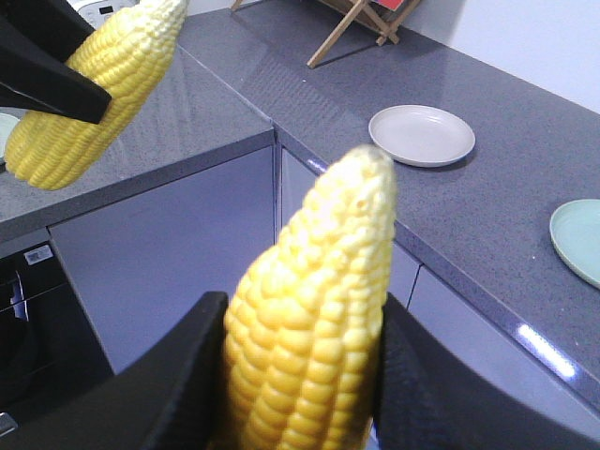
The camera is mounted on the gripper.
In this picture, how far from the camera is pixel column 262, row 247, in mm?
Roughly 1204 millimeters
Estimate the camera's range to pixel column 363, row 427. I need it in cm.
Roughly 10.6 centimeters
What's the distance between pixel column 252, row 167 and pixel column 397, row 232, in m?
Roughly 0.375 meters
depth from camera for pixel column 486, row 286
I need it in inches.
Roughly 25.9 inches
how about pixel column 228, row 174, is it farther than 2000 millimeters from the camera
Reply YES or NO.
NO
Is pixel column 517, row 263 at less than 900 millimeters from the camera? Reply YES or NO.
YES
